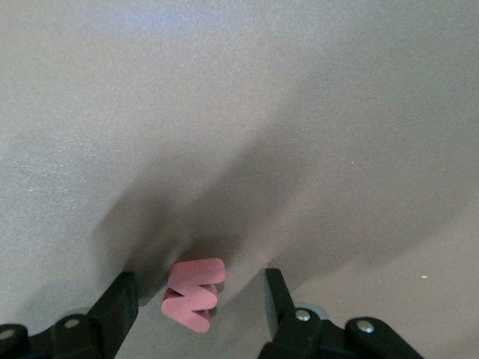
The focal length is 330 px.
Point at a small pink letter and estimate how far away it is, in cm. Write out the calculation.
Pixel: (195, 294)
Opposite edges: (182, 325), (202, 259)
Span in the image = √((202 - 182)² + (325 - 259)²) = 69 px
Actual span ≈ 3.2 cm
Depth = focal length · actual span / span in the image = 330 · 3.2 / 69 = 15.3 cm
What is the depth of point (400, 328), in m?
0.168
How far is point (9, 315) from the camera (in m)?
0.153
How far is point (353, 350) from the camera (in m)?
0.100
